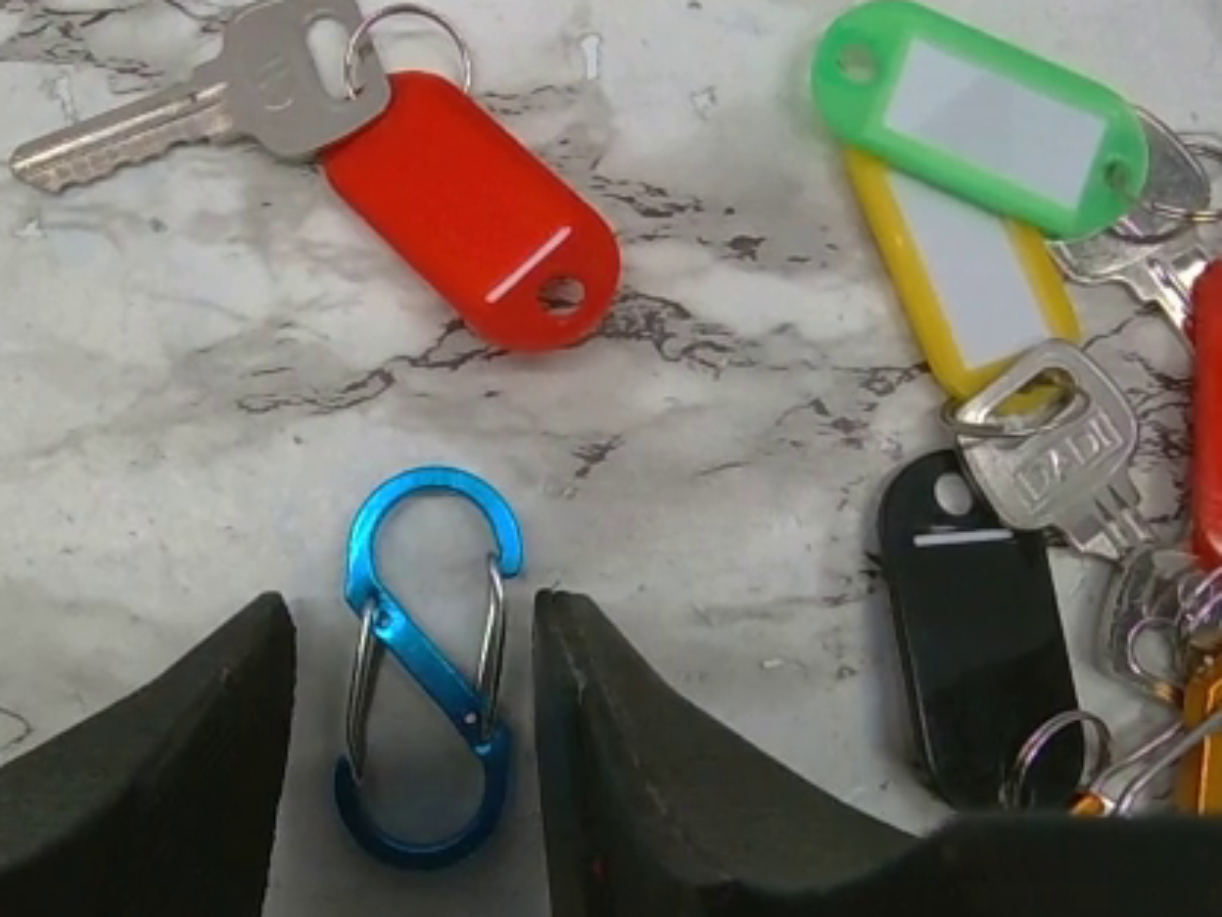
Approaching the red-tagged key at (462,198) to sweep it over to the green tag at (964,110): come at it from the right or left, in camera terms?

Left.

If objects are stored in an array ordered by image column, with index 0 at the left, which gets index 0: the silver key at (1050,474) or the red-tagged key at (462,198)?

The red-tagged key.

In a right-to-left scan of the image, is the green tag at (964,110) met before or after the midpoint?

Before.

